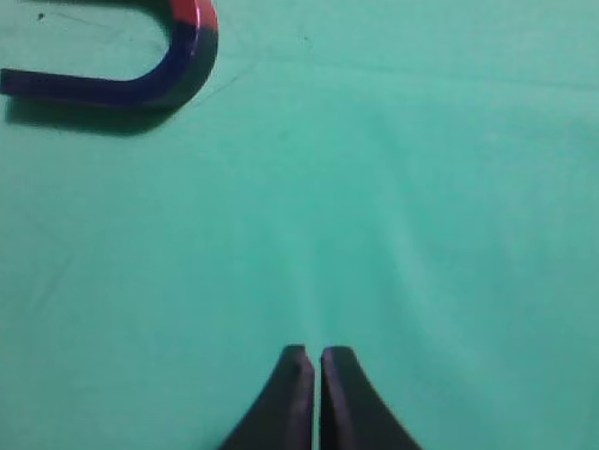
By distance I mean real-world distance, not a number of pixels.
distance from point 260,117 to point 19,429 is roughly 0.188 m
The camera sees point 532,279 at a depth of 0.248 m.
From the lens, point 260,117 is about 0.263 m away.
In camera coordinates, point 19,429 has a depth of 0.289 m.
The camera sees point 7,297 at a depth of 0.291 m.
